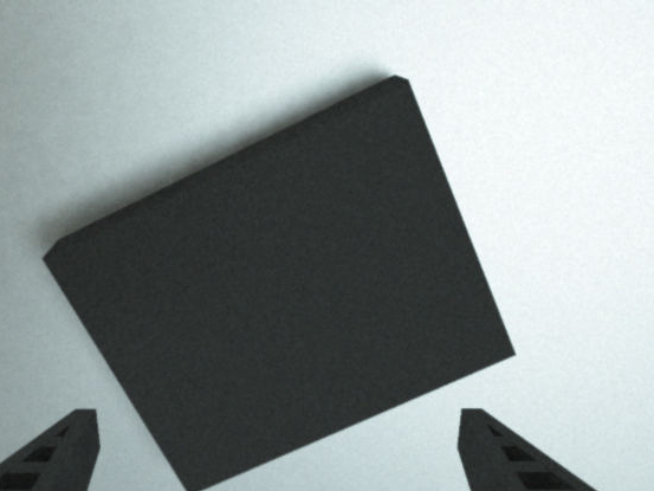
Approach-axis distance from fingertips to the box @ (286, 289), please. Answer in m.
0.156 m.
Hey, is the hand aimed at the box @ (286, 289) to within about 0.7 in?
No.
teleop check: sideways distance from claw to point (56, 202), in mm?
Left by 92 mm.
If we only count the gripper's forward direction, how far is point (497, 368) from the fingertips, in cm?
18.7 cm.
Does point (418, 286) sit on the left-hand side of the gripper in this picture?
No.
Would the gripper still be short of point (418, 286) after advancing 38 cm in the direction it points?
No.
